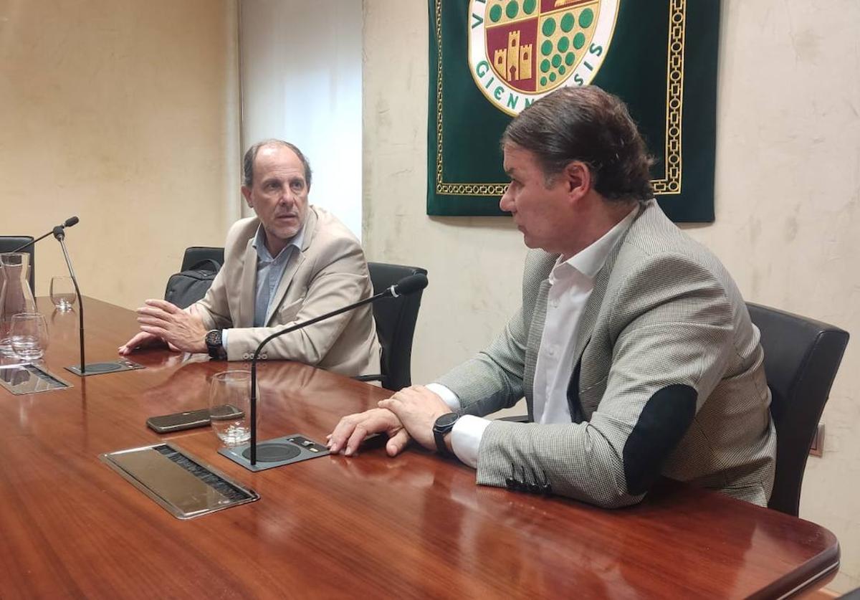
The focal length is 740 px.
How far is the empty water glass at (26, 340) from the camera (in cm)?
181.8
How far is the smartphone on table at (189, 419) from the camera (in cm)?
135.5
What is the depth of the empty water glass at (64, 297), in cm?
258.6
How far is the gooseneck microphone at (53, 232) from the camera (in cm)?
201.4
